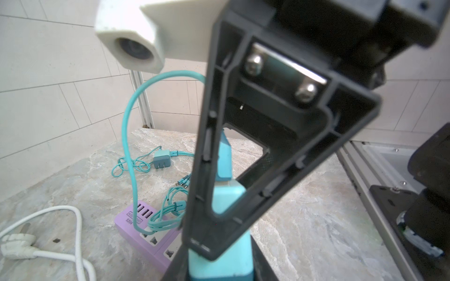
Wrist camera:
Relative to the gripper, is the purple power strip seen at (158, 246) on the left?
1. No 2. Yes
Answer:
2. Yes
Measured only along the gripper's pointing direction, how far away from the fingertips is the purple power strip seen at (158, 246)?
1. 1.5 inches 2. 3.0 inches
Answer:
2. 3.0 inches
